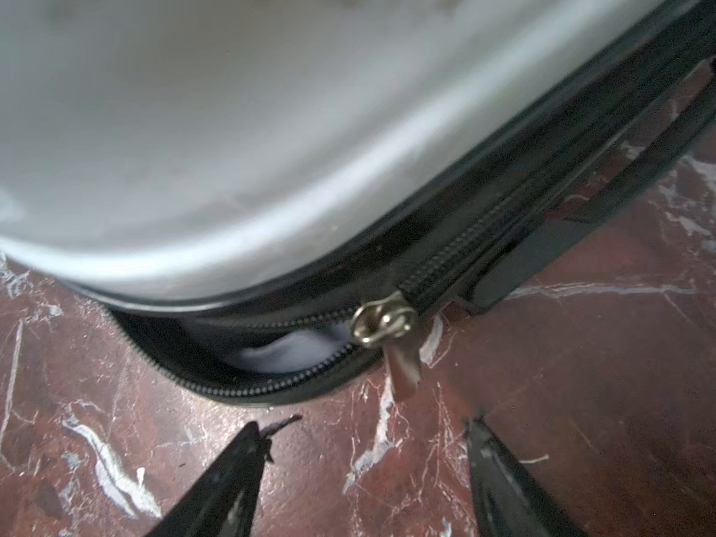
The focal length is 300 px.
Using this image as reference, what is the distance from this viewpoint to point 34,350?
0.807ft

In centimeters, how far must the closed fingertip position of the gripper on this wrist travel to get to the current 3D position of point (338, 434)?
10.5

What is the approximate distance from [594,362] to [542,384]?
32mm

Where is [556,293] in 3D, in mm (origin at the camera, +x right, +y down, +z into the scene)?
(124, 15, 188)

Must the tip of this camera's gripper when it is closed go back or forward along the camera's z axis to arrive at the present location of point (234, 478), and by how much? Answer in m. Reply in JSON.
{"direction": "back", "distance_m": 0.021}

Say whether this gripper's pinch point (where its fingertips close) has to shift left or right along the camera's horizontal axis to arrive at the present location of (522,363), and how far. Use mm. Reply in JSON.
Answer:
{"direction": "right", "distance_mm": 98}

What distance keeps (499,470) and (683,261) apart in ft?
0.663

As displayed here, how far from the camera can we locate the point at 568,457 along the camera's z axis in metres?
0.164

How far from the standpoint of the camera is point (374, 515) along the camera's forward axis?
0.568ft

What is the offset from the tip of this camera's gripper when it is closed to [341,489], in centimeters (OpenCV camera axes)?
(-1.2, 7.2, 8.4)

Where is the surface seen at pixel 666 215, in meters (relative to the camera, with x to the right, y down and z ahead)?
(0.196, -0.031, 0.188)

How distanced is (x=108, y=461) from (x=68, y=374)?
7.4cm

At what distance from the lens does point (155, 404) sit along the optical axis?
0.706 feet

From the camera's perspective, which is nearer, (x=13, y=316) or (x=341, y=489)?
(x=341, y=489)

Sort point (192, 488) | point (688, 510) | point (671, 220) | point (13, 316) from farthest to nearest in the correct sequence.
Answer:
1. point (13, 316)
2. point (671, 220)
3. point (688, 510)
4. point (192, 488)

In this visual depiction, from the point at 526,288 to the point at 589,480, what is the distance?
0.328ft

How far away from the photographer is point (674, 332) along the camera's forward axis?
0.171 m

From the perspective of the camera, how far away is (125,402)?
0.219 metres

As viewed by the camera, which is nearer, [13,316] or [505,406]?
[505,406]

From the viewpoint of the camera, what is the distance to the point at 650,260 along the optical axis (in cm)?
18.3

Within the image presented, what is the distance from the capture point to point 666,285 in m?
0.178

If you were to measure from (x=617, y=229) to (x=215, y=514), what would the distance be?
0.245 m

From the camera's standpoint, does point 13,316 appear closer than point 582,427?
No

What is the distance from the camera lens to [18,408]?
0.234 meters

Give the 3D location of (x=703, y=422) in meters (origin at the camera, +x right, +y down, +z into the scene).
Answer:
(0.183, 0.076, 0.158)

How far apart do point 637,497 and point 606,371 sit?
0.058 m

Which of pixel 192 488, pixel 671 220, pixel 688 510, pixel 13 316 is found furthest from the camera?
pixel 13 316
